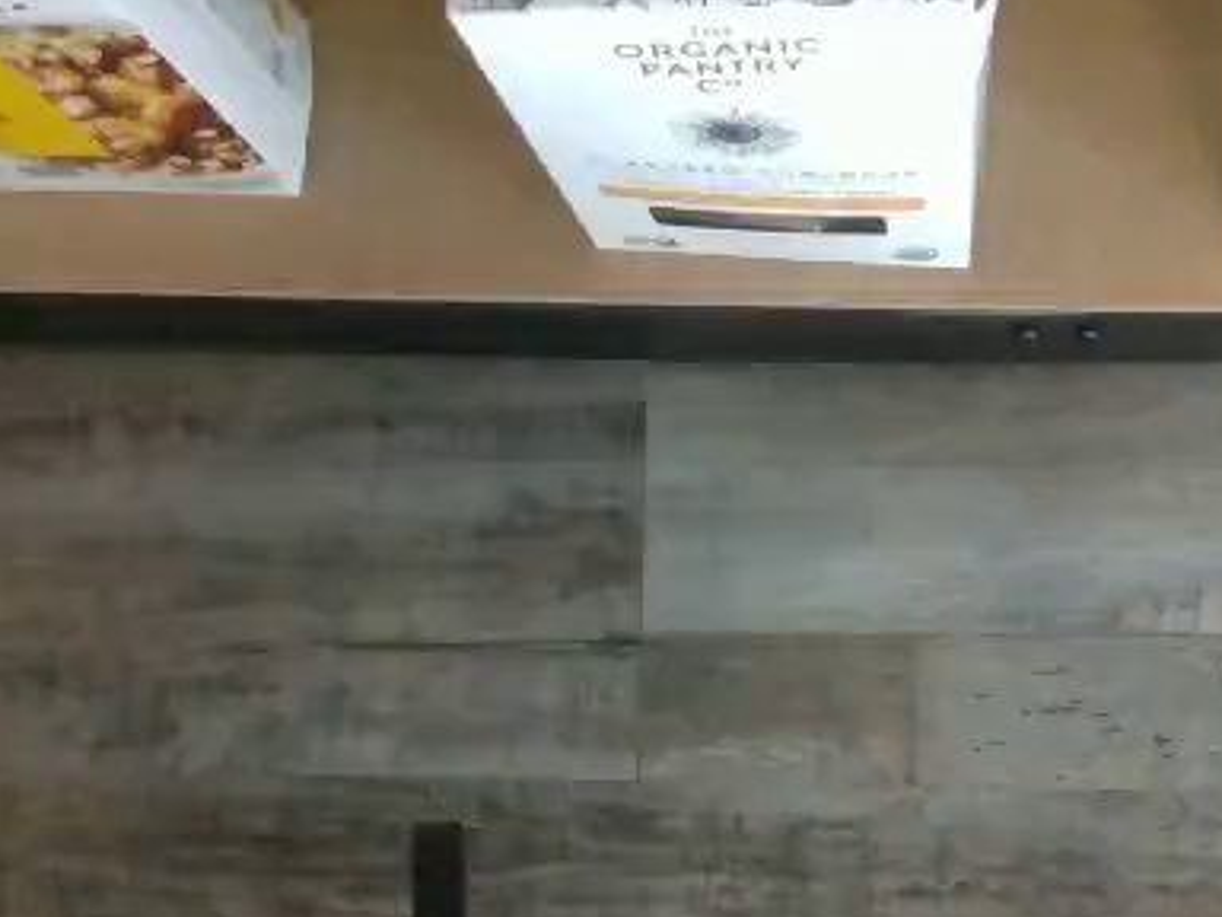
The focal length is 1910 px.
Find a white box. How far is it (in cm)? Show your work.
Location: (727, 93)
Edges: (498, 93), (988, 93)
Span in the image = 988 − 498 = 490 px
Real span ≈ 12.1 cm
Distance from the camera = focal length × real span / span in the image = 1910 × 12.1 / 490 = 47.2 cm
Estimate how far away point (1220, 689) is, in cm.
65.7
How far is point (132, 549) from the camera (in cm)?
69.9
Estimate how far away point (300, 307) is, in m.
0.641
